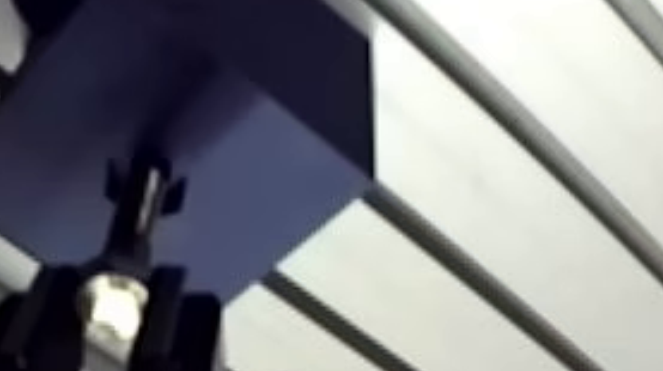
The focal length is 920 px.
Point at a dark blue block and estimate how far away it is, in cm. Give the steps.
Location: (195, 61)
Endpoints: (31, 51), (371, 150)
Apparent span = sqrt((371 - 31)^2 + (150 - 51)^2) = 354 px
True span ≈ 8.0 cm
Depth = focal length * true span / apparent span = 920 * 8.0 / 354 = 20.8 cm
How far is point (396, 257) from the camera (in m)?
0.306
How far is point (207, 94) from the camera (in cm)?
19.5
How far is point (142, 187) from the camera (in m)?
0.197
